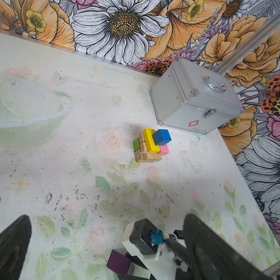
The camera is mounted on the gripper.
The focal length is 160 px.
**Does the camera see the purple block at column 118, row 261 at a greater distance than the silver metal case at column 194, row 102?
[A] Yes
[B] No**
[B] No

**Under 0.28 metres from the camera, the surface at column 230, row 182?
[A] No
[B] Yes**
[A] No

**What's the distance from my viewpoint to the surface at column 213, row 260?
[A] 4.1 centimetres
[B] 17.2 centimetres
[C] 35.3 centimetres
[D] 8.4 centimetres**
[D] 8.4 centimetres

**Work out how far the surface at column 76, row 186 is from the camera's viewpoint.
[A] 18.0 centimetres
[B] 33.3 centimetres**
[B] 33.3 centimetres

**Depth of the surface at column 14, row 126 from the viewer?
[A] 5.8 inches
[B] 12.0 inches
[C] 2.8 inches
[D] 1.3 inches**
[B] 12.0 inches

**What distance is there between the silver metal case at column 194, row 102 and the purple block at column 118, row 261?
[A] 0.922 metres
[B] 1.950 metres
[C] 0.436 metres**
[C] 0.436 metres

